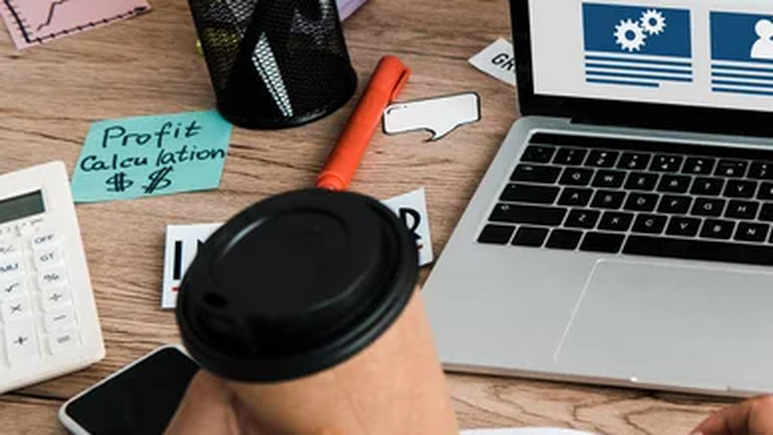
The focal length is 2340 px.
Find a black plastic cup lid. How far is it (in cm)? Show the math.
Pixel: (295, 286)
Opposite edges: (184, 338), (411, 234)
Span in pixels = √((411 − 184)² + (338 − 234)²) = 250 px
Real span ≈ 10.2 cm
Distance from the camera = focal length × real span / span in pixels = 2340 × 10.2 / 250 = 95.5 cm
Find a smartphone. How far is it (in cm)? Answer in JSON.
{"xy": [140, 416], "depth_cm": 114.3}
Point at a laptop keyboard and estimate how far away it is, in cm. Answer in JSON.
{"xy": [750, 206], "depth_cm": 122.3}
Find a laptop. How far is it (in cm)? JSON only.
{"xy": [750, 108], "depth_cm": 127.1}
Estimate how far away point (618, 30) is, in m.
1.27
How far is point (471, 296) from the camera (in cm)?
118.7
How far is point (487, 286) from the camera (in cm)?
119.2
